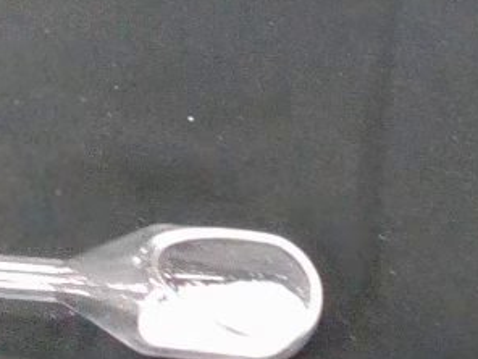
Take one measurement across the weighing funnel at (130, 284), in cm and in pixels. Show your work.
Actual span: about 3.1 cm
Opposite edges: (125, 345), (136, 232)
Span in pixels = sqrt((136 - 125)^2 + (345 - 232)^2) = 114 px
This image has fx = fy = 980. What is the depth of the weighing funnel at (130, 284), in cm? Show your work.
Distance = focal length * actual span / span in pixels = 980 * 3.1 / 114 = 26.6 cm
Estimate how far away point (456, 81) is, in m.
0.335
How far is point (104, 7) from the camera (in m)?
0.363
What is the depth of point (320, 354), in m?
0.272
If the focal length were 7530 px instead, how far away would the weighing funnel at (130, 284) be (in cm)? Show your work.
Distance = focal length * actual span / span in pixels = 7530 * 3.1 / 114 = 204.8 cm
